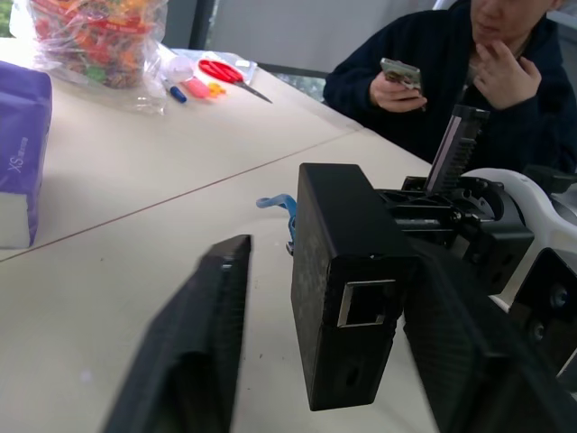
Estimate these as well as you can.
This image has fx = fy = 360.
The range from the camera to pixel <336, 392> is 0.099 m.
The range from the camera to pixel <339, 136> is 0.608 m.
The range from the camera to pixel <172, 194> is 0.306 m.
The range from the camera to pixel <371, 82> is 0.711 m.
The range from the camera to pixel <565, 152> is 0.673 m.
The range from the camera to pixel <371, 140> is 0.665 m.
